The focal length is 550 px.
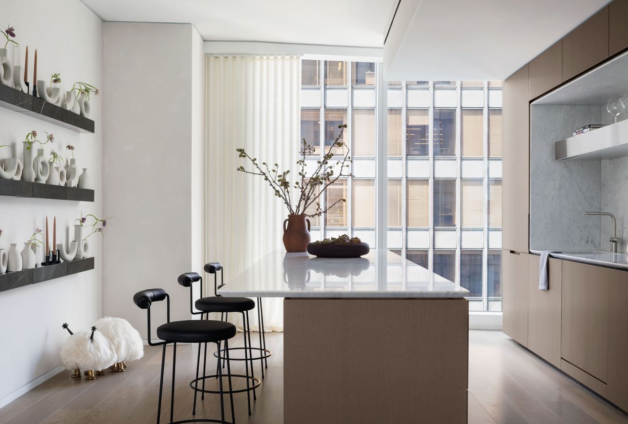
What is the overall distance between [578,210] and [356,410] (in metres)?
3.26

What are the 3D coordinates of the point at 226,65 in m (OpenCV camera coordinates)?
(-0.86, -1.45, 5.43)

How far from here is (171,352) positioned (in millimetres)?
4571

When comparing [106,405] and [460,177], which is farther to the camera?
[460,177]

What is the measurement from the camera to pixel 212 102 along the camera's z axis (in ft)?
17.8

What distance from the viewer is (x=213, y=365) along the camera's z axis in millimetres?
4076

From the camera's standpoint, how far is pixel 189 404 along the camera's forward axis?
3.21 m

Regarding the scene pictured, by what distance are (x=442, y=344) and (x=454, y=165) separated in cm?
372

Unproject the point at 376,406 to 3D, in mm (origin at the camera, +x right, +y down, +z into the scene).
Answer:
(232, 721, 2038)

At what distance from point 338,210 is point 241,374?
224 centimetres

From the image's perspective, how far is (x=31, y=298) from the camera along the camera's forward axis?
3.54 meters

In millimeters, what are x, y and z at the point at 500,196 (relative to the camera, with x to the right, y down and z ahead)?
(1880, -160, 5517)

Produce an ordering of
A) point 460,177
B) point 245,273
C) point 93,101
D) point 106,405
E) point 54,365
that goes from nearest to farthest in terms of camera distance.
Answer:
point 245,273, point 106,405, point 54,365, point 93,101, point 460,177

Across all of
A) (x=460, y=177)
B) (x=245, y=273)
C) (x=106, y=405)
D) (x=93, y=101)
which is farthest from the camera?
(x=460, y=177)

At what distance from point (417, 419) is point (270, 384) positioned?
1757mm

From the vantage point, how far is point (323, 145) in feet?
18.2

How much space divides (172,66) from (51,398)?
2871 millimetres

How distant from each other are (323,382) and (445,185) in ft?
12.5

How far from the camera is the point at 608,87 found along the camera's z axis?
3.85 metres

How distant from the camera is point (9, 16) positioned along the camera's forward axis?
10.8ft

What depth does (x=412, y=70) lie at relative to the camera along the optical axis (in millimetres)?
4623

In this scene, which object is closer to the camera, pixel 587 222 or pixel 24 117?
pixel 24 117

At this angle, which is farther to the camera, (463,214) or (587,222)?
(463,214)
